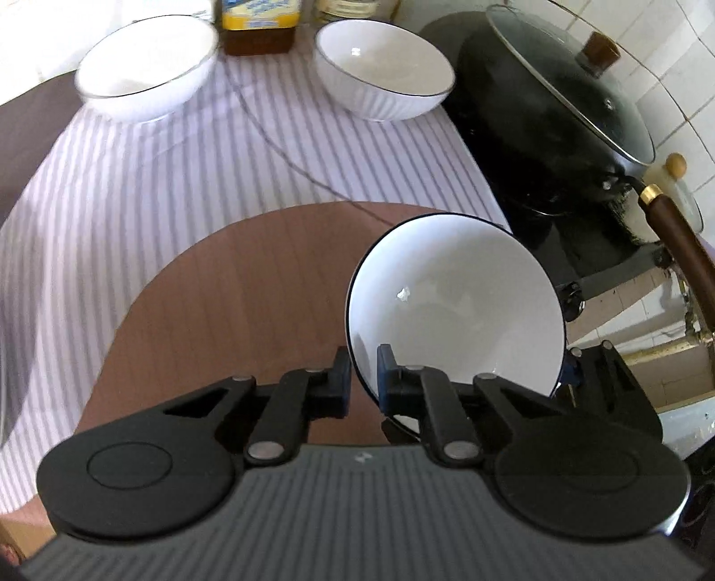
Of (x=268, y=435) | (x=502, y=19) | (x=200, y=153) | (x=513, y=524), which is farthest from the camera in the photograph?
(x=502, y=19)

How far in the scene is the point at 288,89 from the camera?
0.852 ft

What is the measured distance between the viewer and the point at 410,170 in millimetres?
260

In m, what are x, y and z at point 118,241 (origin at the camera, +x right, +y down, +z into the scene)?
(-0.165, -0.029, 0.181)

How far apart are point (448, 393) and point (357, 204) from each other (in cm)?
17.6

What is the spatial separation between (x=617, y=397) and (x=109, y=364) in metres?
0.308

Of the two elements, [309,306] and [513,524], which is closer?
[513,524]

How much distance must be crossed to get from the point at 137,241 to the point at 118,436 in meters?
0.172

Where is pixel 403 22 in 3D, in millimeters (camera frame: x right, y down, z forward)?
(55, -339, 331)

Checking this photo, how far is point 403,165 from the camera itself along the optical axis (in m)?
0.260

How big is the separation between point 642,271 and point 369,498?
68.0 cm

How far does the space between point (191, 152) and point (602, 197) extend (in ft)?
1.232

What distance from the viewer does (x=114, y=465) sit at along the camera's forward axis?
1.84 inches

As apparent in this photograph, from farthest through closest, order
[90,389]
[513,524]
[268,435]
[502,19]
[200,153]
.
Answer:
[502,19] > [200,153] > [90,389] > [268,435] > [513,524]

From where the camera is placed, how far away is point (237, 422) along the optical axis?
7.6 centimetres

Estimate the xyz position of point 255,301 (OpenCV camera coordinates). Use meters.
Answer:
(-0.065, 0.011, 0.196)

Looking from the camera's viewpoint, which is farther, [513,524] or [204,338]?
[204,338]

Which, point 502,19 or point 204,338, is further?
point 502,19

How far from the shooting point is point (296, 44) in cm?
28.2

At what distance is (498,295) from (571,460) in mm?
132

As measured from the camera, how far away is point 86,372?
0.150 meters

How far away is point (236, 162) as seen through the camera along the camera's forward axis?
223 millimetres

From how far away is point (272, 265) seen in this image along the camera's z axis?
0.677 feet
